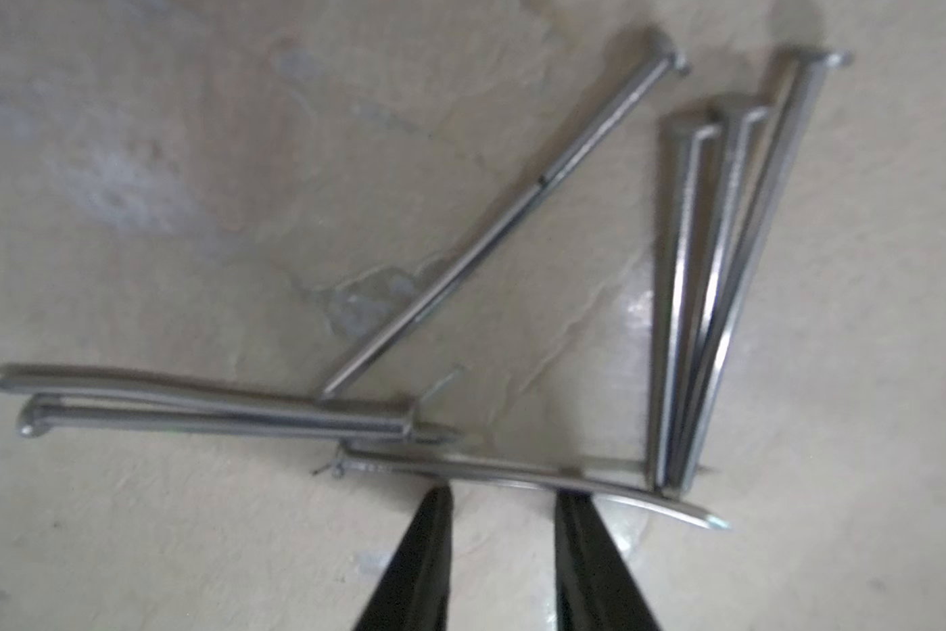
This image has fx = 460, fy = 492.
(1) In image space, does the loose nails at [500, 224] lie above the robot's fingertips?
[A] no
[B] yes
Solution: [B] yes
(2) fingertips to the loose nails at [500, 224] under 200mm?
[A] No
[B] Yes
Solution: [B] Yes
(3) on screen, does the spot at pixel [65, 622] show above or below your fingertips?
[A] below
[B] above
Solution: [A] below
